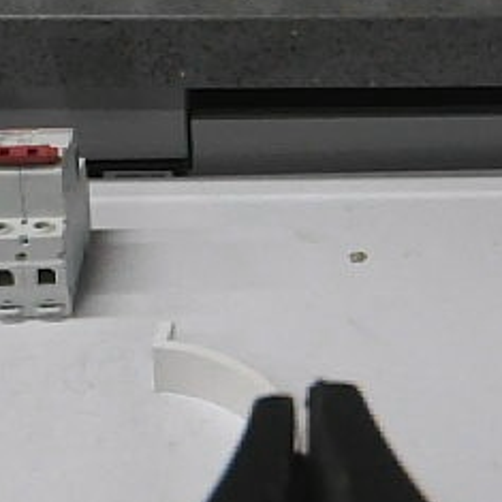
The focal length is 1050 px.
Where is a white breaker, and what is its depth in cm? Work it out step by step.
Position in the image: (33, 171)
Edges: (34, 129), (34, 317)
Size in pixels = 317 − 129 = 188 px
True size ≈ 8.1 cm
Depth = focal length × true size ÷ size in pixels = 1050 × 8.1 ÷ 188 = 45.2 cm
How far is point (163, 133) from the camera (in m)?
0.564
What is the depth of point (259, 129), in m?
0.564
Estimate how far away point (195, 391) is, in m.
0.410
